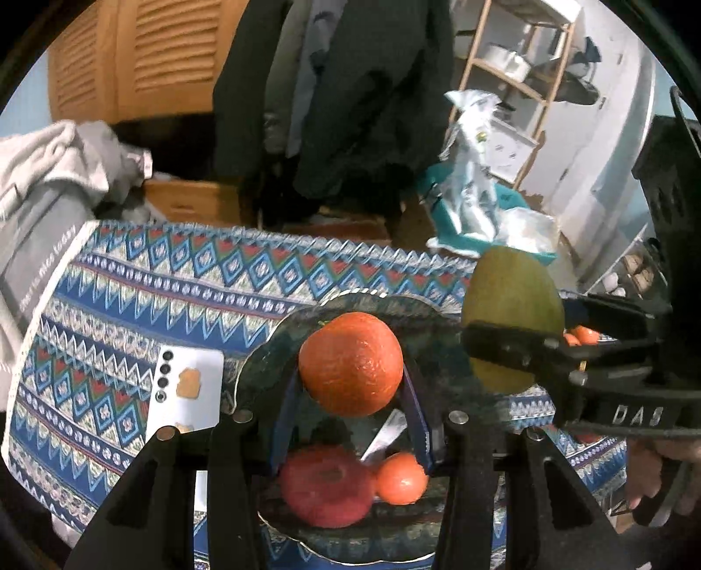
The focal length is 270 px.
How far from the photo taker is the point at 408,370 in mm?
106

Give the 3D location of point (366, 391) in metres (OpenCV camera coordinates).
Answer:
(0.007, 0.036, 0.096)

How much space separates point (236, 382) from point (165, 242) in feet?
0.671

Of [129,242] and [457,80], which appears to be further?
[457,80]

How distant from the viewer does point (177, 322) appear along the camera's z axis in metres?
0.249

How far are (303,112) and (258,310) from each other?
34.7 cm

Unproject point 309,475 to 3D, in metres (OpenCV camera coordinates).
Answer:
(-0.027, 0.120, 0.150)

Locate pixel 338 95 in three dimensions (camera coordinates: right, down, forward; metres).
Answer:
(-0.016, -0.317, 0.340)

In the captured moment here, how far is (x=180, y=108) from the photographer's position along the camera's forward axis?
41.8cm

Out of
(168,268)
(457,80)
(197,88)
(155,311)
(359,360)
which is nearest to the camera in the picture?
(359,360)

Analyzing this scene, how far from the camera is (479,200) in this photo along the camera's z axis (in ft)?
1.716

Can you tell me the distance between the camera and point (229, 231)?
0.309 metres

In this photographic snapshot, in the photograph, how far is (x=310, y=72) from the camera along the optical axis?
32.7 centimetres

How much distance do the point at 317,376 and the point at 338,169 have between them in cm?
45.1

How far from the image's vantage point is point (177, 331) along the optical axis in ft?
0.803

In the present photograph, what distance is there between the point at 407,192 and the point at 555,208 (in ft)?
5.422

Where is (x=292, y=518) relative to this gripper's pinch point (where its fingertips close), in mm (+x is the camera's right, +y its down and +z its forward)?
(-44, 142, 25)

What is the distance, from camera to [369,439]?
0.224 meters

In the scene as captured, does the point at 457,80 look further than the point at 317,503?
Yes

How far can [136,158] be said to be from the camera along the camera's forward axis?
1.553 feet

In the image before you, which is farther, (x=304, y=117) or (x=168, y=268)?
(x=304, y=117)

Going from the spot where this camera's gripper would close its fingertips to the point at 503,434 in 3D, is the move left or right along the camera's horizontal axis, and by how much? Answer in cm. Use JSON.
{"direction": "right", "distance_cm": 4.9}

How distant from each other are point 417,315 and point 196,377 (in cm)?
22.6

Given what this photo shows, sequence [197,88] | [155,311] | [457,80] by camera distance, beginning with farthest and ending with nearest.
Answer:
1. [457,80]
2. [197,88]
3. [155,311]

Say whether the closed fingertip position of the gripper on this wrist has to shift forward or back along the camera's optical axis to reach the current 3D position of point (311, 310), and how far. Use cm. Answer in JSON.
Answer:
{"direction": "forward", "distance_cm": 11.4}

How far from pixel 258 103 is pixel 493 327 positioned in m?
0.507

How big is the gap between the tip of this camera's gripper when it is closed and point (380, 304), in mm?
135
